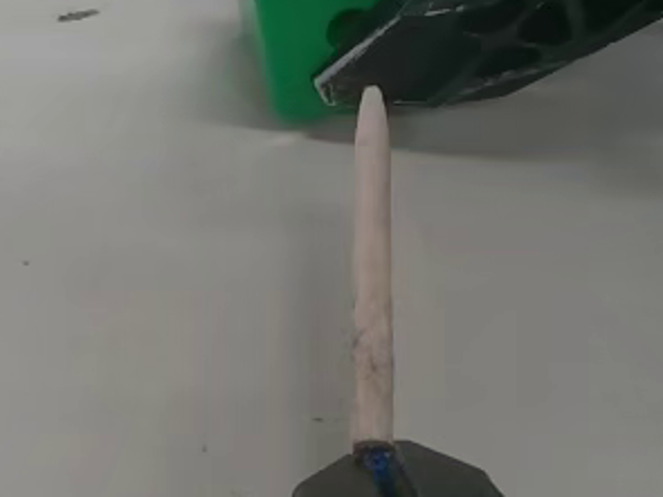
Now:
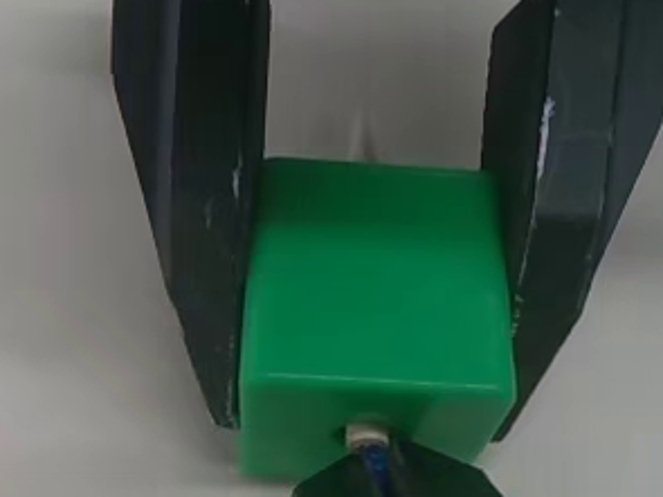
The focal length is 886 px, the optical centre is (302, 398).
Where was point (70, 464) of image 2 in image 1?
[199, 181]
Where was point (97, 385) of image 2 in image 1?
[222, 131]
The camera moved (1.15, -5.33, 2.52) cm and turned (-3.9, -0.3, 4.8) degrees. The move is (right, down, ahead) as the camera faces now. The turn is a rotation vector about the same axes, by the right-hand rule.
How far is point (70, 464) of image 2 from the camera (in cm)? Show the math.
Match in image 1: (199, 181)
Lens distortion: small
Corrected for the turn = (199, 181) rotated by (3.9, 0.3, -4.8) degrees = (181, 126)
Disparity in y = 126 − 464 = -338 px
Pixels from centre = 126 − 398 = -272 px
Depth = (focal length × move down − pixels from centre × move ahead) / disparity = (886 × (-5.33) − (-272) × 2.52) / (-338) = (-4722.38 − (-685.44)) / (-338) = -4036.94 / (-338) = 11.9 cm
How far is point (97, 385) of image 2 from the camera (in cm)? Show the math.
Match in image 1: (222, 131)
Lens distortion: small
Corrected for the turn = (222, 131) rotated by (3.9, 0.3, -4.8) degrees = (200, 72)
Disparity in y = 72 − 385 = -313 px
Pixels from centre = 72 − 398 = -326 px
Depth = (focal length × move down − pixels from centre × move ahead) / disparity = (886 × (-5.33) − (-326) × 2.52) / (-313) = (-4722.38 − (-821.52)) / (-313) = -3900.86 / (-313) = 12.5 cm
